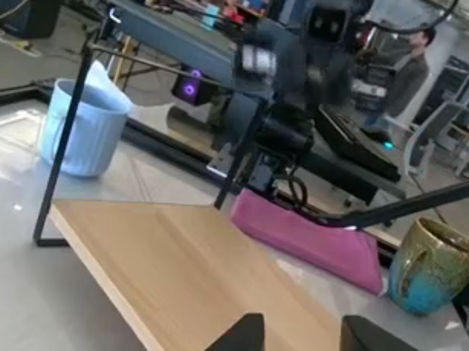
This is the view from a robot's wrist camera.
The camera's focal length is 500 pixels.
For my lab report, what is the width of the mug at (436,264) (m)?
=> 0.10 m
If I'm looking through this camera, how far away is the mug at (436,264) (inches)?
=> 26 in
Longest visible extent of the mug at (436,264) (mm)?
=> 136 mm
